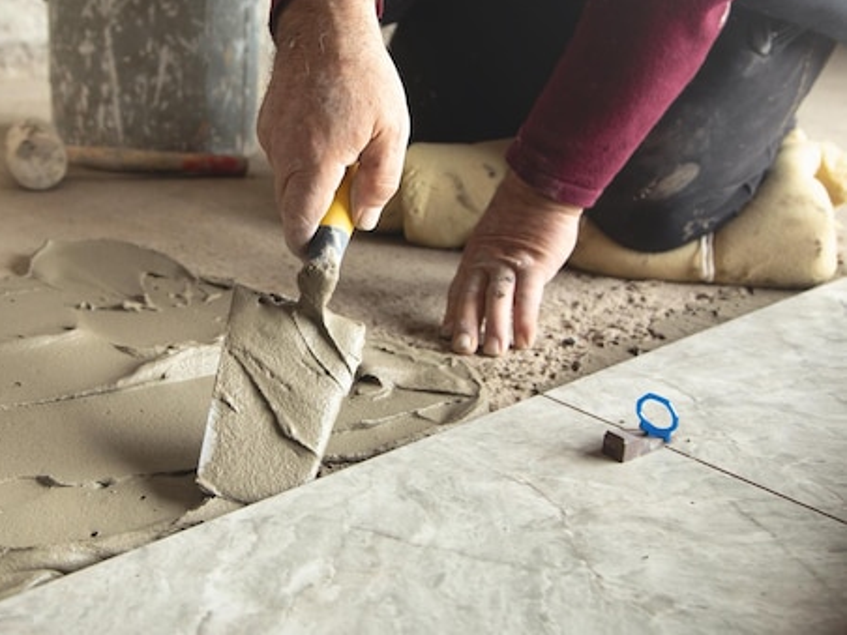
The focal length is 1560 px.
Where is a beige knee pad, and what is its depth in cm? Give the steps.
Pixel: (750, 236)
Endpoints: (572, 265), (832, 206)
Span in the image = sqrt((832 - 572)^2 + (265 - 206)^2) = 267 px
True span ≈ 22.7 cm
Distance from the camera = focal length * true span / span in the image = 1560 * 22.7 / 267 = 132.6 cm
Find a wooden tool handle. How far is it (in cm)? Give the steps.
Pixel: (158, 162)
Endpoints: (68, 154), (246, 167)
Span in the image = sqrt((246 - 68)^2 + (167 - 154)^2) = 178 px
True span ≈ 18.9 cm
Distance from the camera = focal length * true span / span in the image = 1560 * 18.9 / 178 = 165.6 cm
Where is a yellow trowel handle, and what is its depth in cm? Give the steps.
Pixel: (334, 223)
Endpoints: (321, 259), (356, 163)
Span in the image = sqrt((356 - 321)^2 + (259 - 163)^2) = 102 px
True span ≈ 6.4 cm
Distance from the camera = focal length * true span / span in the image = 1560 * 6.4 / 102 = 97.9 cm
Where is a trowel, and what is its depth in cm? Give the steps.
Pixel: (282, 375)
Endpoints: (240, 502), (356, 165)
Span in the image = sqrt((356 - 240)^2 + (502 - 165)^2) = 356 px
True span ≈ 22.2 cm
Distance from the camera = focal length * true span / span in the image = 1560 * 22.2 / 356 = 97.3 cm
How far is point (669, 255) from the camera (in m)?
1.334
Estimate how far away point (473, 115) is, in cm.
148.7
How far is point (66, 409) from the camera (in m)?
1.030
